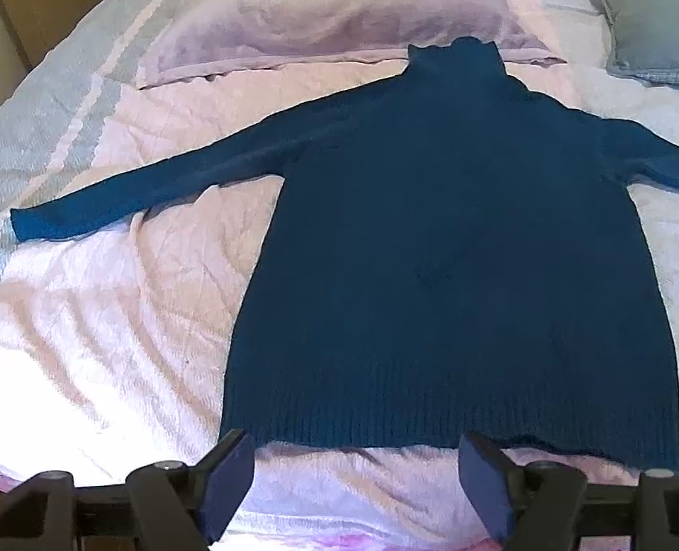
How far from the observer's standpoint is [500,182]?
634mm

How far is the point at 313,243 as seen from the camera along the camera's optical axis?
1.938 ft

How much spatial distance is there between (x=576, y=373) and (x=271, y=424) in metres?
0.280

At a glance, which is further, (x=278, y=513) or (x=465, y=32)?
(x=465, y=32)

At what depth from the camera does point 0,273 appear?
625mm

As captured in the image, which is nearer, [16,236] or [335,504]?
[335,504]

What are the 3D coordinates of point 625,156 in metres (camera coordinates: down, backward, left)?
(-0.170, -0.653, -0.390)

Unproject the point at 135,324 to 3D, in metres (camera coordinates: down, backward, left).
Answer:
(0.049, -0.541, 0.217)

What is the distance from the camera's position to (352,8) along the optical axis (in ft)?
2.825

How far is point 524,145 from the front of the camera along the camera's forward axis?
0.678 meters

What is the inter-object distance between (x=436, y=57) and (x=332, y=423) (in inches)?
25.31

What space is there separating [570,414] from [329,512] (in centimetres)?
22.9

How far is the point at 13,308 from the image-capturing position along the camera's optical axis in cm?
56.9

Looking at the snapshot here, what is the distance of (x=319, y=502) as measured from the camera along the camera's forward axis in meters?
0.439

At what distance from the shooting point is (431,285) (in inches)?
21.04

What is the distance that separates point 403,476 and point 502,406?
0.344 ft

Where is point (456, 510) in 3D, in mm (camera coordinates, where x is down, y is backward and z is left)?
(203, -427, -101)

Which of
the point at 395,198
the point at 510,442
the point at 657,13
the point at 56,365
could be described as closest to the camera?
the point at 510,442

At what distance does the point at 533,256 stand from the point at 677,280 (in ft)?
0.572

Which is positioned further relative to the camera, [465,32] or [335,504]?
[465,32]

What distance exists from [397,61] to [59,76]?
0.692 m

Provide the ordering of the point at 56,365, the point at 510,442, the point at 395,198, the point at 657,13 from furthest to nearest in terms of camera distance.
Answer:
1. the point at 657,13
2. the point at 395,198
3. the point at 56,365
4. the point at 510,442

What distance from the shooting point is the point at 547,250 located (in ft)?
1.807
